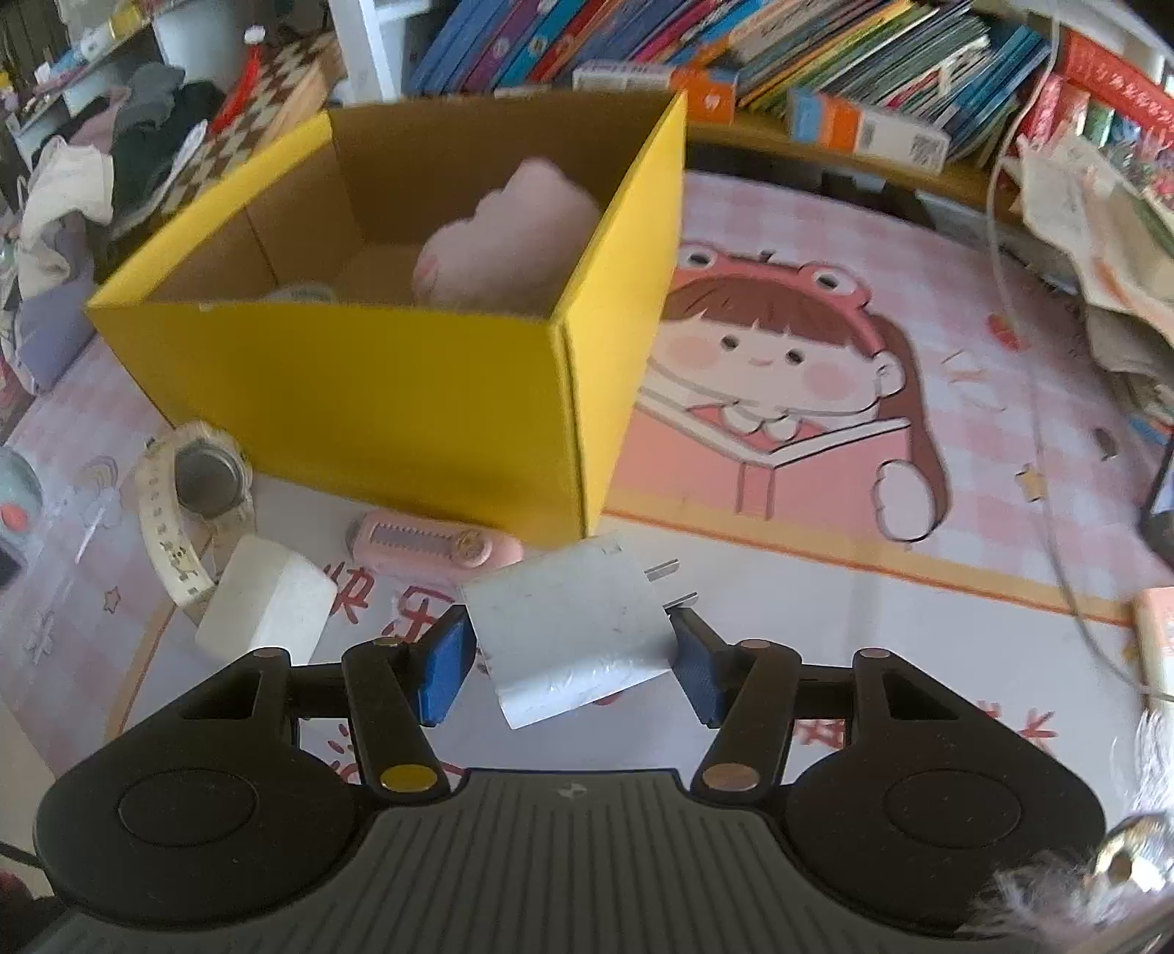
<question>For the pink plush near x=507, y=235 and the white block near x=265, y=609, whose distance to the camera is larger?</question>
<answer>the pink plush</answer>
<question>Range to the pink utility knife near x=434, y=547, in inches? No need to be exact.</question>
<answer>approx. 8 in</answer>
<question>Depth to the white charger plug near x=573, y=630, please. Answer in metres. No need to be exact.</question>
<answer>approx. 0.12 m</answer>
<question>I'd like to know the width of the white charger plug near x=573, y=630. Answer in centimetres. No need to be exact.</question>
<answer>approx. 4 cm</answer>
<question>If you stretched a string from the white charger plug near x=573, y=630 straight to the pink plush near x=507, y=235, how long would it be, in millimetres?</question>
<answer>approx. 197 mm</answer>
